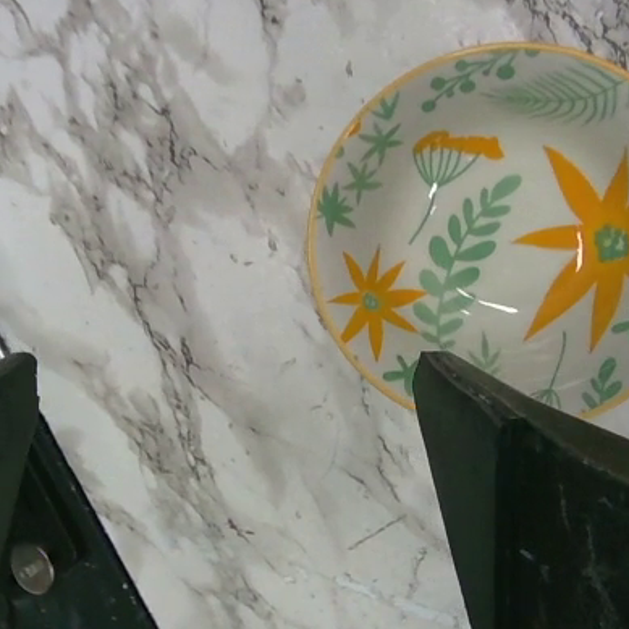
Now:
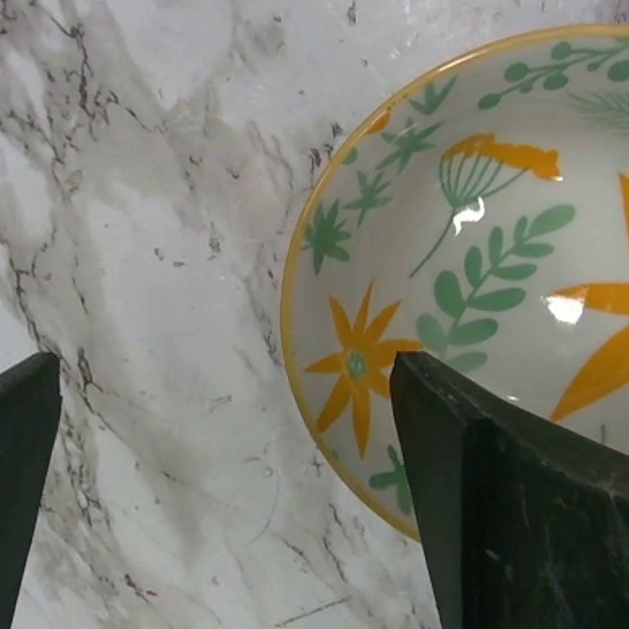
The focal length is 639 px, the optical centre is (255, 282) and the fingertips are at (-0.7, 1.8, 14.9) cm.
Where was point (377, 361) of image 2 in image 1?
[388, 302]
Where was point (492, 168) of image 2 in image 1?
[454, 156]
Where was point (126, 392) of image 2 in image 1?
[218, 366]
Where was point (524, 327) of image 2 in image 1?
[499, 269]
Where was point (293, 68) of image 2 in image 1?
[313, 112]
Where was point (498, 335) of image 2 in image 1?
[481, 278]
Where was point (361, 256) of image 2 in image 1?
[365, 225]
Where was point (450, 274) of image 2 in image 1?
[439, 237]
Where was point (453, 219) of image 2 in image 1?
[434, 196]
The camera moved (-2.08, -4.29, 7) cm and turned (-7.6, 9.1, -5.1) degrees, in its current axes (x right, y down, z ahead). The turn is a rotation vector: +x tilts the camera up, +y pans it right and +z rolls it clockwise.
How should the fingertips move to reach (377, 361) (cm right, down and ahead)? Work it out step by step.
In image 1: (388, 302)
Lens distortion: small
Corrected for the turn = (388, 302) rotated by (7.6, -9.1, 5.1) degrees = (286, 224)
Disparity in y = 224 - 361 = -137 px
Pixels from centre = 224 - 282 = -58 px
Depth = (focal length * move down - pixels from centre * move ahead) / disparity = (639 * (-4.29) - (-58) * 7) / (-137) = (-2741.31 - (-406)) / (-137) = -2335.31 / (-137) = 17.0 cm
Right of the camera = (x - centre x) * depth / focal length = (377 - 255) * 17.0 / 639 = 3.2 cm
Down from the camera = (y - centre y) * depth / focal length = (361 - 282) * 17.0 / 639 = 2.1 cm
Offset = (right, down, depth) - fingertips = (3.2, 2.1, 17.0) - (-0.7, 1.8, 14.9) = (3.9, 0.3, 2.1) cm
Is that point where the fingertips would close? maybe
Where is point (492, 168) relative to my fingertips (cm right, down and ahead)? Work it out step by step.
In image 1: (454, 156)
Lens distortion: small
Corrected for the turn = (454, 156) rotated by (7.6, -9.1, 5.1) degrees = (366, 86)
Disparity in x = 366 - 492 = -126 px
Pixels from centre = 366 - 255 = 111 px
Depth = (focal length * move right - pixels from centre * move ahead) / disparity = (639 * (-2.08) - 111 * 7) / (-126) = (-1329.12 - 777) / (-126) = -2106.12 / (-126) = 16.7 cm
Right of the camera = (x - centre x) * depth / focal length = (492 - 255) * 16.7 / 639 = 6.2 cm
Down from the camera = (y - centre y) * depth / focal length = (168 - 282) * 16.7 / 639 = -3.0 cm
Offset = (right, down, depth) - fingertips = (6.2, -3.0, 16.7) - (-0.7, 1.8, 14.9) = (6.9, -4.8, 1.8) cm
Is that point where the fingertips would close? no
